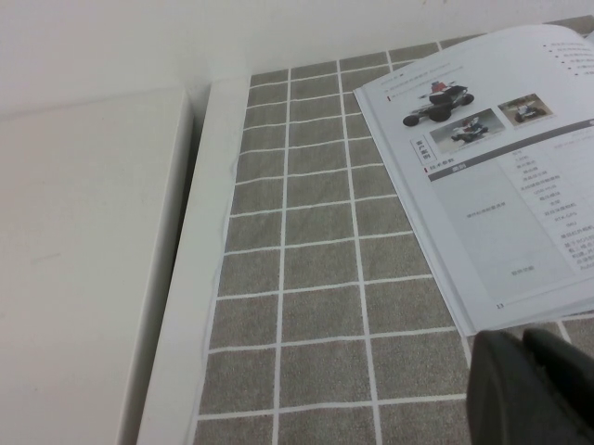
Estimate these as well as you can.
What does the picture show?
An open printed booklet with pictures of vehicles lies on a tiled surface beside a white ledge, with a dark gripper at the lower right.
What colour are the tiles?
Grey.
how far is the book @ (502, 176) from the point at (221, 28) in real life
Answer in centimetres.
30.5 cm
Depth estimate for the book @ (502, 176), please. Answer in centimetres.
37.9 cm
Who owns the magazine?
The photo can't tell that.
